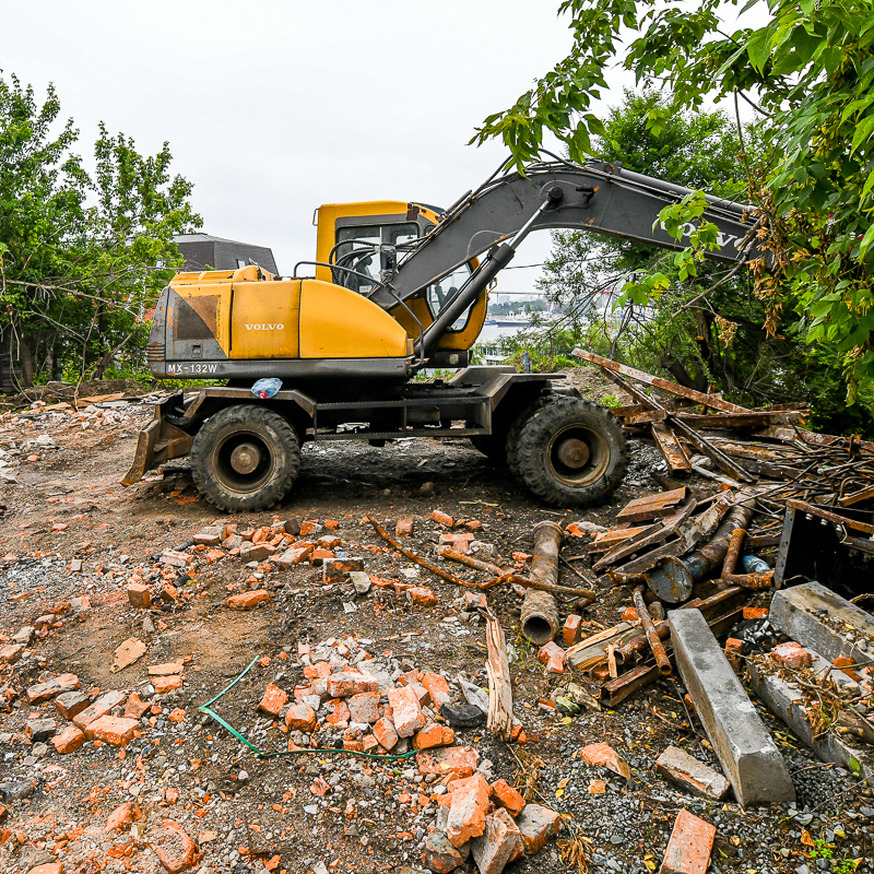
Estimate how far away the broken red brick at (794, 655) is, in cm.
376.6
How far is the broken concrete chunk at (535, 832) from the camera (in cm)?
276.4
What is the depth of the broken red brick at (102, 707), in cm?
344.1
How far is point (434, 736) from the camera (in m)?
3.160
